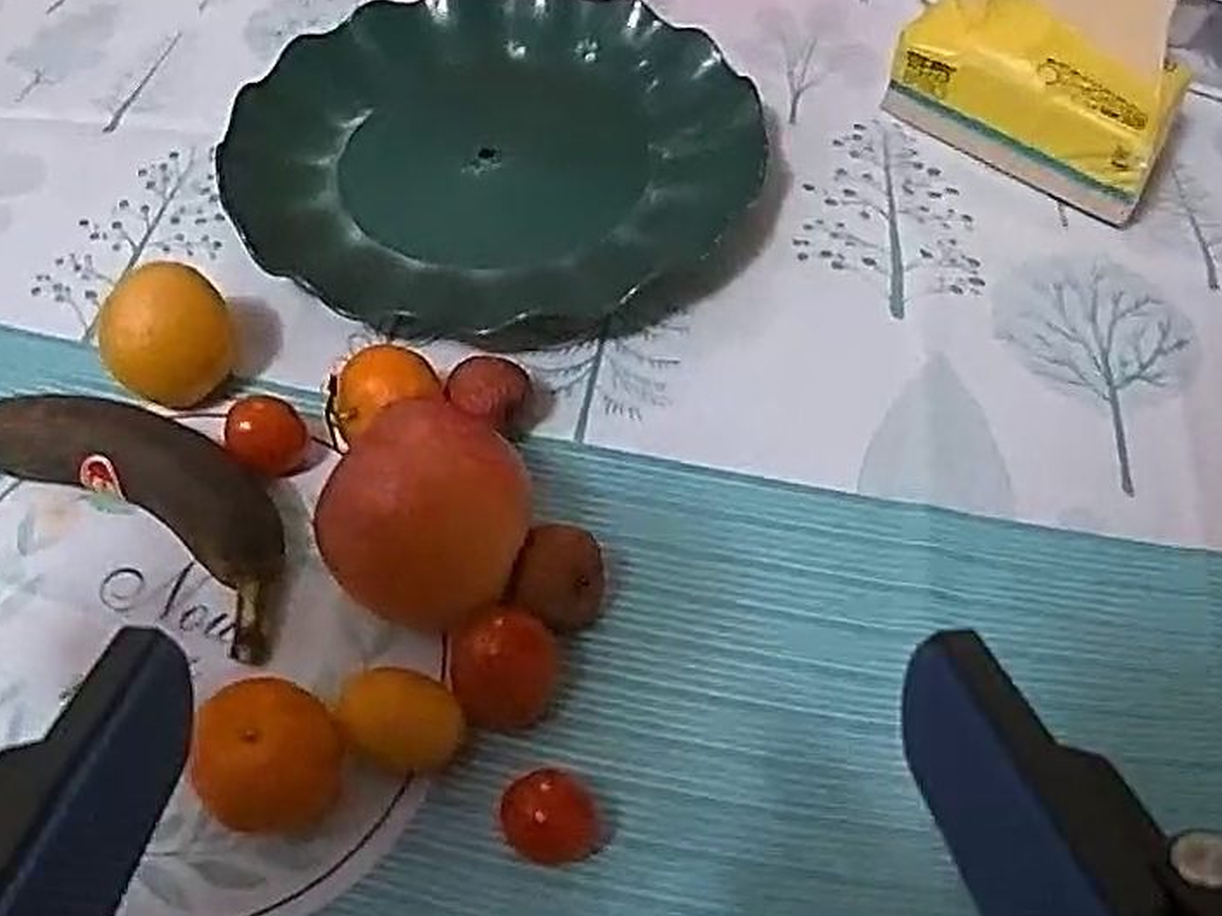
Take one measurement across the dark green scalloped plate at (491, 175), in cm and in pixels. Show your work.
Physical span: about 24.2 cm
Edges: (215, 160), (771, 172)
Span in the image = sqrt((771 - 215)^2 + (172 - 160)^2) = 556 px
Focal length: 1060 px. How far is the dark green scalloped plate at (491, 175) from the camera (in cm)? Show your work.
Depth = focal length * physical span / span in the image = 1060 * 24.2 / 556 = 46.1 cm
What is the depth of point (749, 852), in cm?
27.9
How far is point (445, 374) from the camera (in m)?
0.398
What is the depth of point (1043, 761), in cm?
9.0
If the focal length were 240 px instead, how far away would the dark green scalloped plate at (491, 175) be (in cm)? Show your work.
Depth = focal length * physical span / span in the image = 240 * 24.2 / 556 = 10.4 cm
